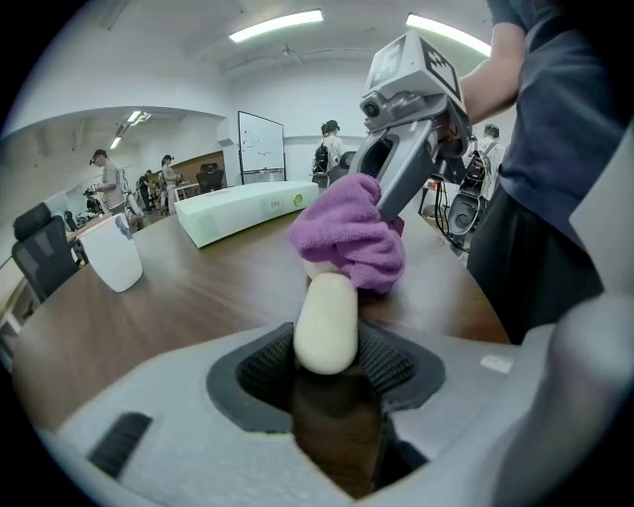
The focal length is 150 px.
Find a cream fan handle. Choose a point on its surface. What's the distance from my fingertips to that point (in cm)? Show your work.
Where the fingertips would meet: pixel (332, 318), depth ≈ 11.0 cm
Cream fan handle: pixel (326, 328), depth ≈ 8.5 cm
Forward = object depth - fingertip depth = 8.5 - 11.0 = -2.5 cm
Right of the fingertips ≈ -0.6 cm
Down from the fingertips ≈ -0.5 cm
Distance = √(forward² + right² + down²) = √((-2.5)² + (-0.6)² + (-0.5)²) = 2.6 cm
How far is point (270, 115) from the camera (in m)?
2.404
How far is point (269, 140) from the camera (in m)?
2.262
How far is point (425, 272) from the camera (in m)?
0.174
